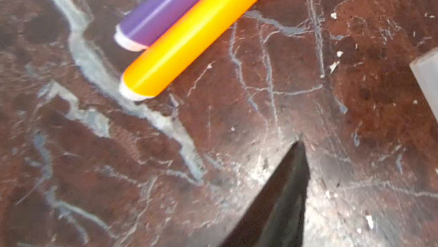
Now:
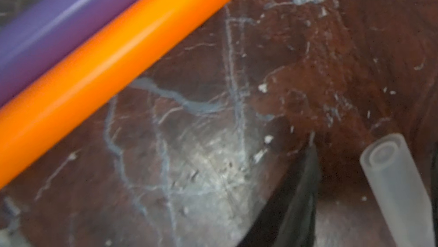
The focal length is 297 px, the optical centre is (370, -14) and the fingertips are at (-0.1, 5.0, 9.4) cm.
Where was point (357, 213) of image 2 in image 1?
[410, 113]
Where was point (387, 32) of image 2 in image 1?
out of view
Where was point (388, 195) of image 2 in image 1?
[435, 92]
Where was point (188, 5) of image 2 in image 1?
out of view
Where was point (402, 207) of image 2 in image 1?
out of view
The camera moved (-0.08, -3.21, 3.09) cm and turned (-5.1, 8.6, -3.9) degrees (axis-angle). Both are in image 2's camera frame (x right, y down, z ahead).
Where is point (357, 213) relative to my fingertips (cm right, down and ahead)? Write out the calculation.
In image 1: (410, 113)
Lens distortion: small
Corrected for the turn = (410, 113) rotated by (5.1, -8.6, 3.9) degrees = (357, 83)
Disparity in y = 83 - 213 = -130 px
Pixels from centre = 83 - (-14) = 97 px
Depth = (focal length × move down - pixels from centre × move ahead) / disparity = (297 × (-3.21) - 97 × 3.09) / (-130) = (-953.37 - 299.73) / (-130) = -1253.1 / (-130) = 9.6 cm
Right of the camera ≈ -0.4 cm
Down from the camera ≈ 6.9 cm
Offset = (right, down, depth) - fingertips = (-0.4, 6.9, 9.6) - (-0.1, 5.0, 9.4) = (-0.3, 1.9, 0.2) cm
Between the fingers? maybe
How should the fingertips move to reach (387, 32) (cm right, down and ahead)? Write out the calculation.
In image 1: out of view, so can't triangulate
Depth ≈ 10.2 cm
Right of the camera = (x - centre x) × depth / focal length = (387 - 370) × 10.2 / 297 = 0.6 cm
Down from the camera = (y - centre y) × depth / focal length = (32 - (-14)) × 10.2 / 297 = 1.6 cm
Offset = (right, down, depth) - fingertips = (0.6, 1.6, 10.2) - (-0.1, 5.0, 9.4) = (0.7, -3.4, 0.8) cm
Between the fingers? no
